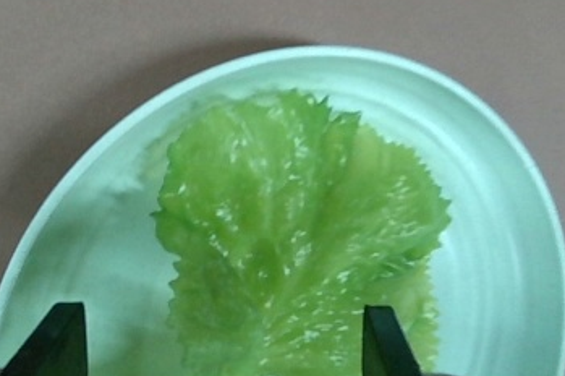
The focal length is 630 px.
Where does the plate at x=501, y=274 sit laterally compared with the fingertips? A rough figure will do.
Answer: Estimate: 10 cm right.
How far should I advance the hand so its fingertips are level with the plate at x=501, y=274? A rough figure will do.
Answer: About 6 cm.
